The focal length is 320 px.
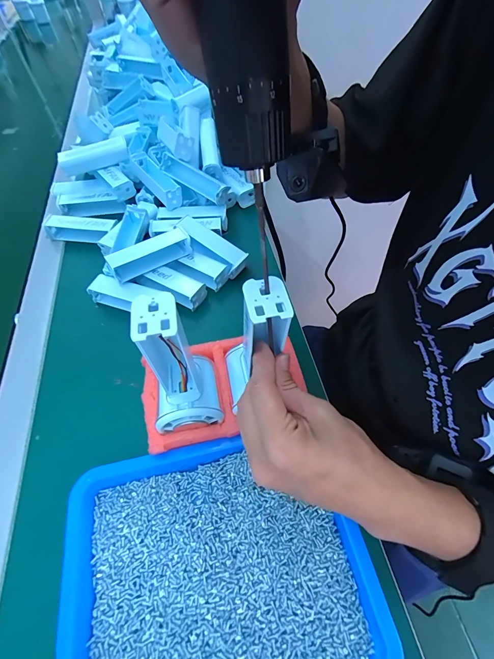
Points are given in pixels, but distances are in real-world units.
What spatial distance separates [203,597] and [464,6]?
0.425 metres

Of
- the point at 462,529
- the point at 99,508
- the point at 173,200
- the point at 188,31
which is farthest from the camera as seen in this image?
the point at 173,200

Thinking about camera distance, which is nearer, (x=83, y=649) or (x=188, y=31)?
(x=188, y=31)

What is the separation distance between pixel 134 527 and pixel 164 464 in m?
0.052

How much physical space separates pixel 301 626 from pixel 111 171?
1.895 feet

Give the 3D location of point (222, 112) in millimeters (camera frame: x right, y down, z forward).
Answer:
(-10, -88, 128)

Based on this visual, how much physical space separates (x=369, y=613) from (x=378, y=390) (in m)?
0.187

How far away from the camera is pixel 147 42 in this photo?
0.625 meters

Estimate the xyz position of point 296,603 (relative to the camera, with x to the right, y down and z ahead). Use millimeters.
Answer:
(35, 194, 223)

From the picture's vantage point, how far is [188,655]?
0.214 metres

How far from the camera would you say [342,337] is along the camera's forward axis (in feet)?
1.465

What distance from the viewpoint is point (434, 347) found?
0.291m

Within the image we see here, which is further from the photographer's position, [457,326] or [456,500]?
[457,326]

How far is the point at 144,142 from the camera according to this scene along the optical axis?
54.5 cm

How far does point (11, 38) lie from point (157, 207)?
1.568 meters

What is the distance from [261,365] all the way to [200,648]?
19.9 cm

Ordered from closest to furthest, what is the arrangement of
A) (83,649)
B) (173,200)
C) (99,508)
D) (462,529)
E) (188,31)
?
(188,31) < (462,529) < (83,649) < (99,508) < (173,200)

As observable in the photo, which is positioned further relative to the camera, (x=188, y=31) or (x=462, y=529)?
(x=462, y=529)

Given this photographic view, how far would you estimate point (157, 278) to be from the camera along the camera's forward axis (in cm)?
38.9

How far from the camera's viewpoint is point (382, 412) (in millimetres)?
320

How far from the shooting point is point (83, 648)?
0.704 ft

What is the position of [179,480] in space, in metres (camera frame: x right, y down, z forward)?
(-0.059, 0.132, 0.276)

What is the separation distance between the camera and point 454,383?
270 mm
